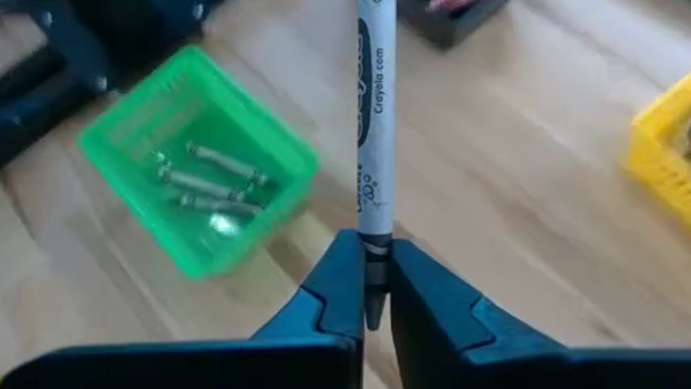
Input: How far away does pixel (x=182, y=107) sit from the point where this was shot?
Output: approximately 0.381 m
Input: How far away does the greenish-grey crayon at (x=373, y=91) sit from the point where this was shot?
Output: approximately 0.099 m
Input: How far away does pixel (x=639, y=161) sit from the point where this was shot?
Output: approximately 0.318 m
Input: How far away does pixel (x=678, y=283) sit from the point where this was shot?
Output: approximately 0.312 m
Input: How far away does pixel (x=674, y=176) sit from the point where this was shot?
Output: approximately 0.295 m
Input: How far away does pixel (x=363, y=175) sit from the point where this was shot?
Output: approximately 0.102 m
